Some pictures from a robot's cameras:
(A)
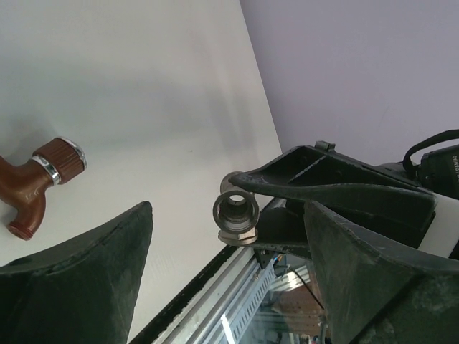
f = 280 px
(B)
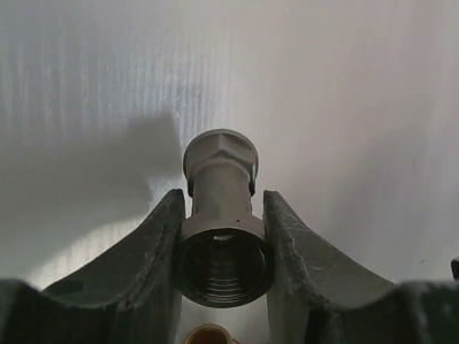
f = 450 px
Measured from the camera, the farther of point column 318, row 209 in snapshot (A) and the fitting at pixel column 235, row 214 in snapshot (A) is the fitting at pixel column 235, row 214 in snapshot (A).
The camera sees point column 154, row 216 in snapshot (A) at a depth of 36 cm.
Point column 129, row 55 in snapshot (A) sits 38 cm from the camera.
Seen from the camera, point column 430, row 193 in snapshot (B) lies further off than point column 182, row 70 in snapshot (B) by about 23 cm.
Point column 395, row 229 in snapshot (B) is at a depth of 34 cm.
